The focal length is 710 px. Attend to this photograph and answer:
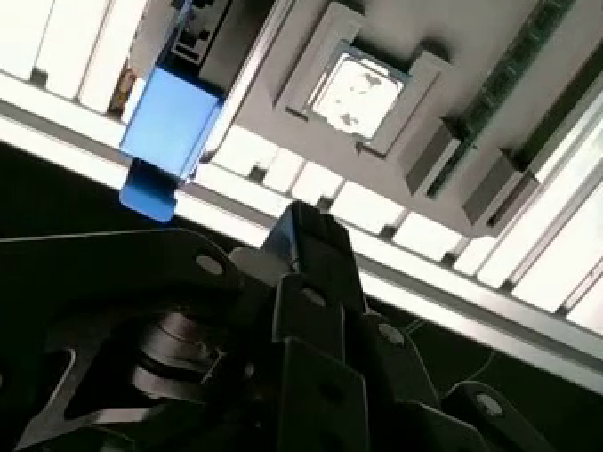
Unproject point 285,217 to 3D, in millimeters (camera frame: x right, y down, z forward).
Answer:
(-4, -2, 163)

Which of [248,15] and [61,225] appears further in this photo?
[61,225]

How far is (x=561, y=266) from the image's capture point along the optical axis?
0.409 m

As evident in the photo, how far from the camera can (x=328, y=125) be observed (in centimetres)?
35.2

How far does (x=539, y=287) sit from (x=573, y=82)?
0.122m

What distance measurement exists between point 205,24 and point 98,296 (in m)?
0.111

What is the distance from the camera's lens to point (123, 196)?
0.199 m

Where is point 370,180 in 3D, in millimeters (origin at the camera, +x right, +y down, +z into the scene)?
(35, -23, 371)

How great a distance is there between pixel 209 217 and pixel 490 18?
170mm

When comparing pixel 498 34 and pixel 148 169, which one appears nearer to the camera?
pixel 148 169

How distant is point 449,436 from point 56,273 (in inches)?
2.30

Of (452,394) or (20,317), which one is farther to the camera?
(452,394)

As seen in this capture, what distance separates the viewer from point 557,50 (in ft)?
1.125

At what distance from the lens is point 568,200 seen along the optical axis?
1.277 ft

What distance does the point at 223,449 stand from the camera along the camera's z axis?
0.279 ft

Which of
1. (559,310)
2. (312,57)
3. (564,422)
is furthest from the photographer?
(564,422)

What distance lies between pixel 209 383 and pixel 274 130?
254 mm

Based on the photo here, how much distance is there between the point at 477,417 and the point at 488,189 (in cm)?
25.7

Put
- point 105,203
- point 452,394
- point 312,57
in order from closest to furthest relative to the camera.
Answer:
point 452,394 < point 312,57 < point 105,203

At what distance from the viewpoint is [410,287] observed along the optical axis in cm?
41.4

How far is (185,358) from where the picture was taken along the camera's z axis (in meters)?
0.112

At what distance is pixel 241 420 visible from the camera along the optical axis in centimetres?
9.3

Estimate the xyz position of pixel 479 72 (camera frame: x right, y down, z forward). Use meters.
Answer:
(0.083, -0.072, 0.346)
